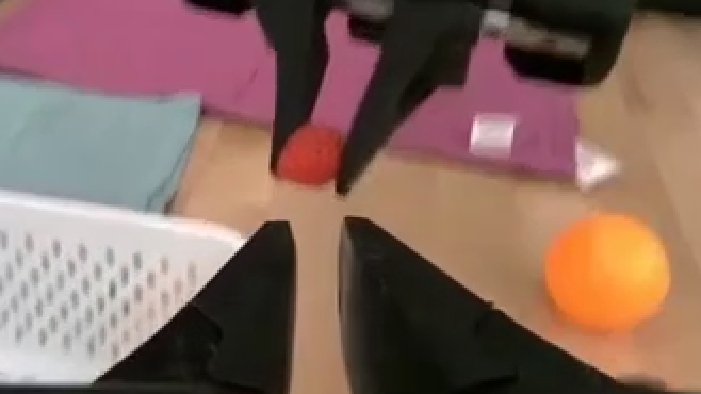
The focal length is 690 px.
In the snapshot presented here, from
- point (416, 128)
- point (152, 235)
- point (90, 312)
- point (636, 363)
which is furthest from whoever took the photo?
point (416, 128)

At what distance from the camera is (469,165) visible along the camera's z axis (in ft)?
1.497

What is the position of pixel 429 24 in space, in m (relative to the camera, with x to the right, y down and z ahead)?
(0.028, -0.064, 0.259)

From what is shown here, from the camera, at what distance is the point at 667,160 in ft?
1.613

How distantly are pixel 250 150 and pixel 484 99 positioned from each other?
18.2cm

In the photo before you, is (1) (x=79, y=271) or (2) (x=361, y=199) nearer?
(1) (x=79, y=271)

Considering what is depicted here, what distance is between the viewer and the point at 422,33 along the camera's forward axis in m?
0.260

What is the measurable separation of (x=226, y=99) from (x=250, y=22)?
12.4cm

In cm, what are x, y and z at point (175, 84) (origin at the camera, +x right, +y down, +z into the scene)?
(-12.7, -8.1, 48.3)

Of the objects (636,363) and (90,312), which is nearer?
(90,312)

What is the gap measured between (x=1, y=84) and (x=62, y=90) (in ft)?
0.149

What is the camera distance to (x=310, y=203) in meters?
0.408

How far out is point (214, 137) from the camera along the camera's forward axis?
44.5 cm

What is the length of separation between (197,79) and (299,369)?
254mm

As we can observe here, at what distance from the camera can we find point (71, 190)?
0.381 metres

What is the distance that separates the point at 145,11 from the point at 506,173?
0.327 meters

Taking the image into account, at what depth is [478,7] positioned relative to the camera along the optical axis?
0.843ft

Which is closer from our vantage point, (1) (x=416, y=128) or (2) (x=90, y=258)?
(2) (x=90, y=258)

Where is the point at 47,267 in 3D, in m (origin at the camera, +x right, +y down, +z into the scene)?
(-0.123, 0.029, 0.268)

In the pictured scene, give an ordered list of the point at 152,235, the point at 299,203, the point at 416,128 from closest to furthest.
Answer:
the point at 152,235, the point at 299,203, the point at 416,128

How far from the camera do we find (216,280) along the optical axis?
8.3 cm

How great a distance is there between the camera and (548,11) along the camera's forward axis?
0.256 m

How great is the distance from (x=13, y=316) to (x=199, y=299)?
0.243m
